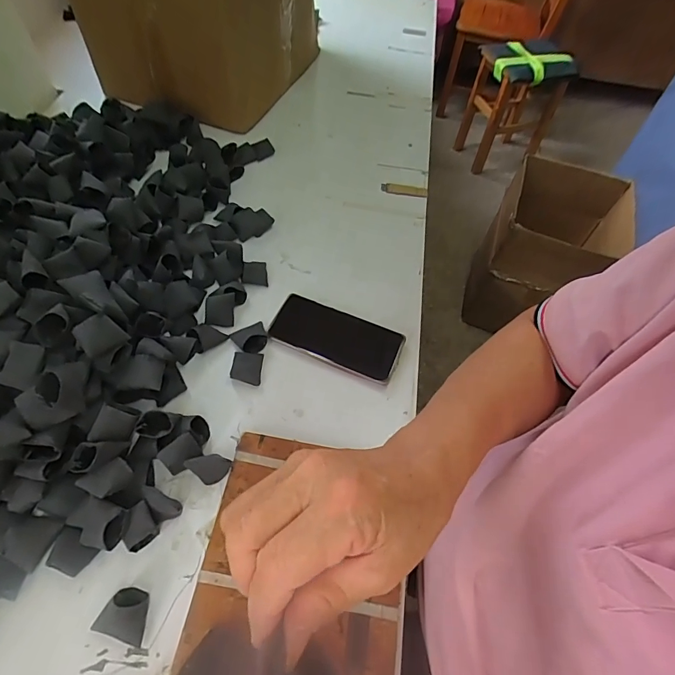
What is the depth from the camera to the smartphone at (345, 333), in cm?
52.6
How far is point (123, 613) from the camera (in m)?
0.335
